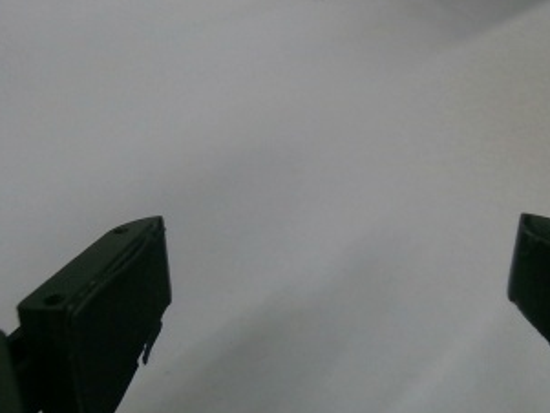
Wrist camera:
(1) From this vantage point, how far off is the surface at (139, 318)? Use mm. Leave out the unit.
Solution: 81
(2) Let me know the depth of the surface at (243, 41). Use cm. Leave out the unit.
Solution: 24.9
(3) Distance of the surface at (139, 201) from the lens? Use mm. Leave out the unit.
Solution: 172
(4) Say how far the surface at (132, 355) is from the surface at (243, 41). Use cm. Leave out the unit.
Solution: 21.6
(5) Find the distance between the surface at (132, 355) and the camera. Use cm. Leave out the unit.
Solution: 7.8
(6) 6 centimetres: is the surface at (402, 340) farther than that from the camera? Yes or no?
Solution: yes
